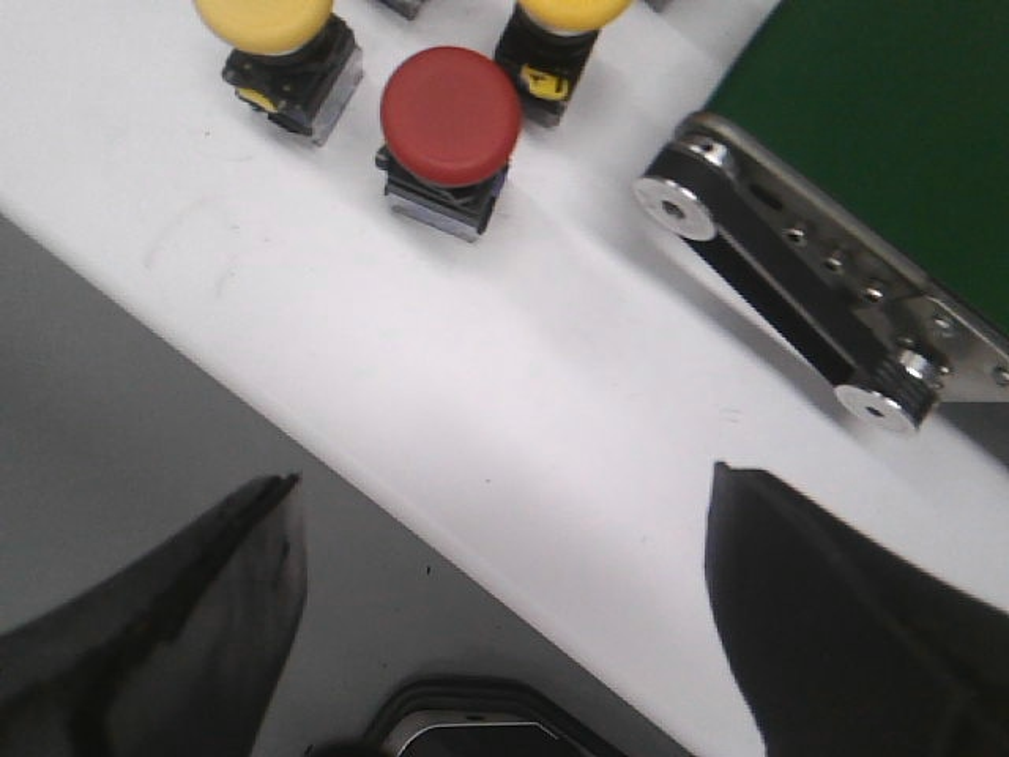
If a flashlight at the red button at (x=450, y=103) were aimed straight at the yellow button at (x=260, y=27), which way across the photo would its beam point, left or right? left
Which piece, left or right, would the red button at (x=450, y=103) land in if the picture were sliced top to bottom at a point between the yellow button at (x=260, y=27) and the red button at (x=450, y=103)? right
